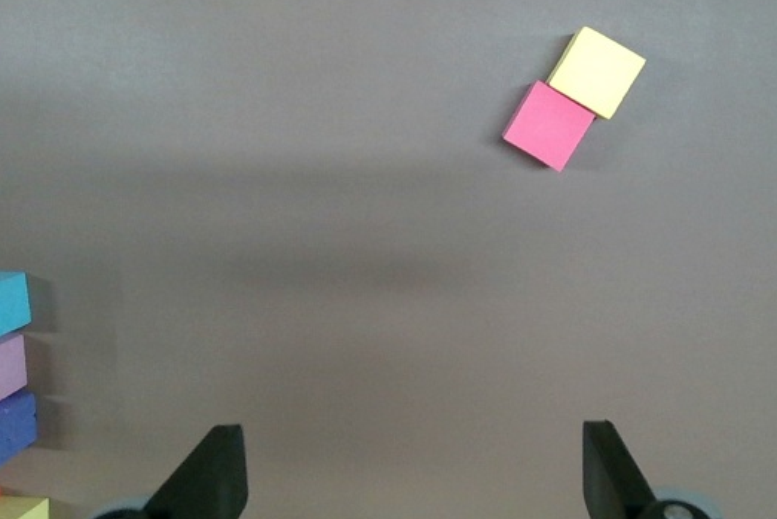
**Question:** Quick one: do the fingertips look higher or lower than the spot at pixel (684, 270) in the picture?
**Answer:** lower

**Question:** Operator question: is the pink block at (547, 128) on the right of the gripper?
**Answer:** yes

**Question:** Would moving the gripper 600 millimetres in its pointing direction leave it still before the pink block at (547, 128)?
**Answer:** no

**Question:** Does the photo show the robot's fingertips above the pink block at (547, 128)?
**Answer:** no

